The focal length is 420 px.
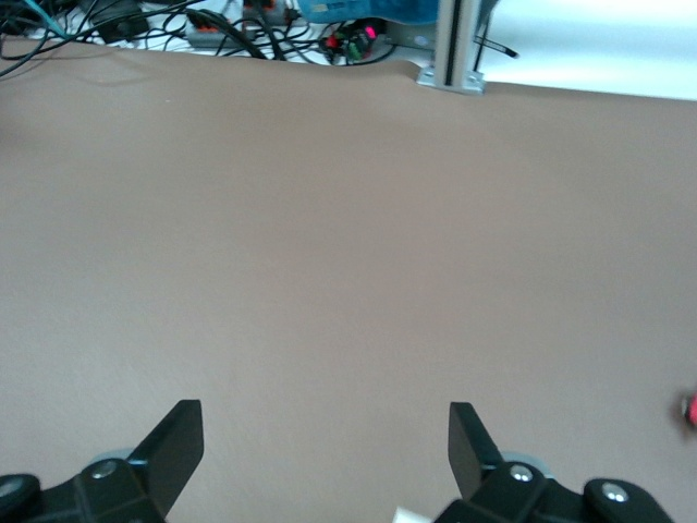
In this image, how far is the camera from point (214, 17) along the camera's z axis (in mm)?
608

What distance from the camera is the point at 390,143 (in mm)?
471

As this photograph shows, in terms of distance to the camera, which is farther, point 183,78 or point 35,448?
point 183,78

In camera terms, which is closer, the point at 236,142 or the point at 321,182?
the point at 321,182

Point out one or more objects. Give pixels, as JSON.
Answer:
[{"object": "white lever", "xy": [408, 514]}]

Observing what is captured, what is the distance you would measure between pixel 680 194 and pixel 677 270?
97 mm

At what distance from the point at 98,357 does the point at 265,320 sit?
0.135 metres

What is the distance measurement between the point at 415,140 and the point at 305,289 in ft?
0.735

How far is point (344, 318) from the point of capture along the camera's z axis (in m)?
0.340

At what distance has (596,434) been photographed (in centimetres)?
27.4

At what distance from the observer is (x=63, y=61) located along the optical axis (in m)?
0.655

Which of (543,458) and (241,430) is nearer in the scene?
(543,458)

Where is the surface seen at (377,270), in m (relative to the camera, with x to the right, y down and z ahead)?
(0.022, 0.004, 0.366)

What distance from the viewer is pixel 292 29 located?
66.0 cm

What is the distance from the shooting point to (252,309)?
0.351m

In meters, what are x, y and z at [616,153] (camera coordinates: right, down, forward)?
(0.276, -0.118, 0.436)

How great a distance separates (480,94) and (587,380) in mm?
366

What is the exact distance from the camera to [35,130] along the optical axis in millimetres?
541
